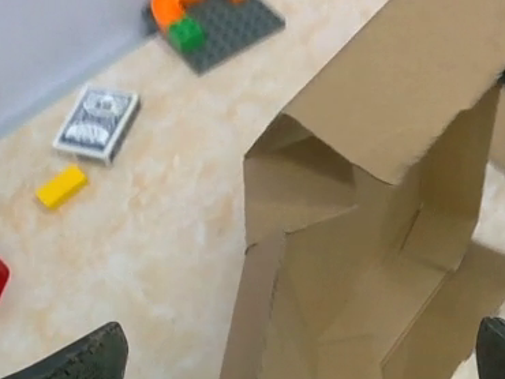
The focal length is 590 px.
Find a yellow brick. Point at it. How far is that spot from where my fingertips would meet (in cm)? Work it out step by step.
Where the fingertips would meet: pixel (304, 333), depth: about 14.9 cm
Yellow brick: pixel (59, 188), depth: about 60.2 cm
Ahead = object depth - fingertip depth = 60.2 - 14.9 = 45.3 cm
Right of the fingertips: about -25.1 cm
Down from the fingertips: about -8.9 cm
Total distance = sqrt(ahead^2 + right^2 + down^2) = sqrt(45.3^2 + (-25.1)^2 + (-8.9)^2) = 52.5 cm
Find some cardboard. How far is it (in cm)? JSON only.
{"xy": [373, 284], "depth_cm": 55.9}
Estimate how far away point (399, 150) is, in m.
0.26
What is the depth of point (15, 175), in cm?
62.4
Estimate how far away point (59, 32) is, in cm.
65.8
